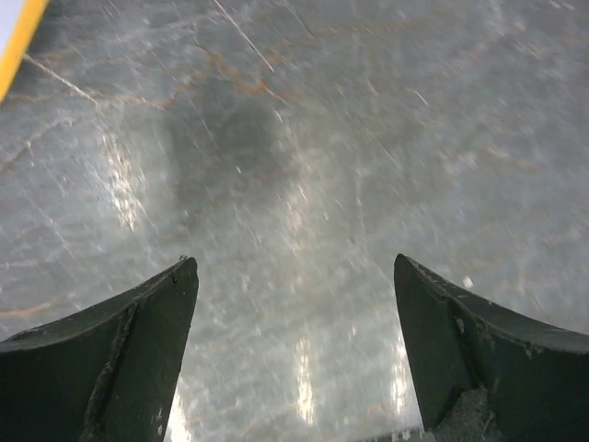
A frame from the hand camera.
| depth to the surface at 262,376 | 10in. |
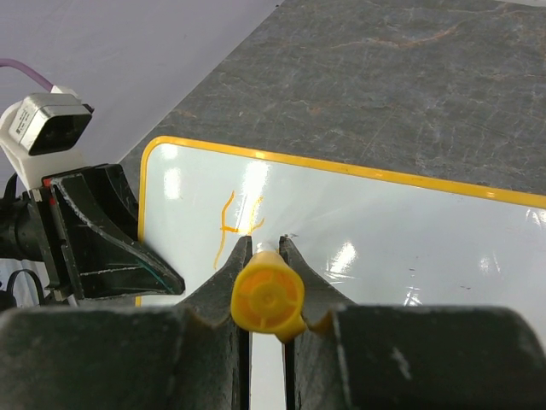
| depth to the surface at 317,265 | 8in. |
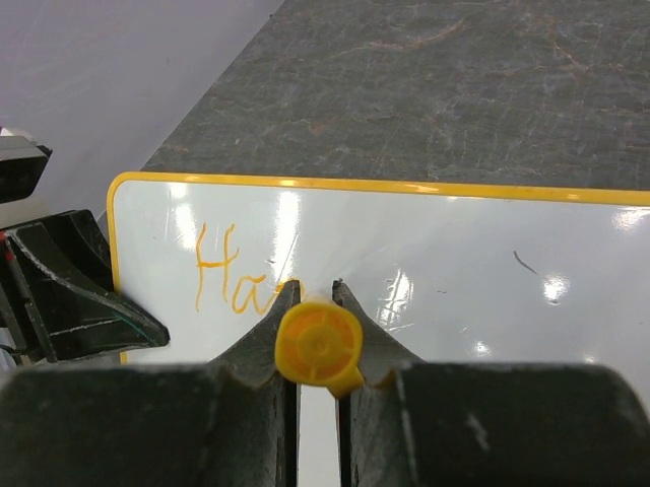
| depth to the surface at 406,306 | 8in. |
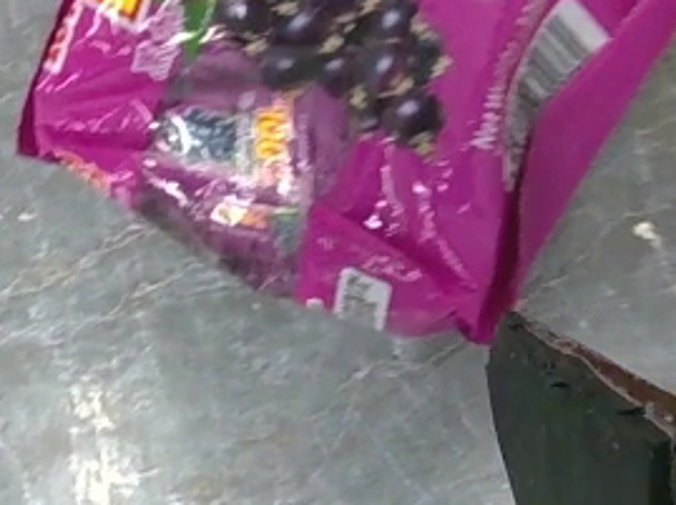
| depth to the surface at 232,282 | 12in. |
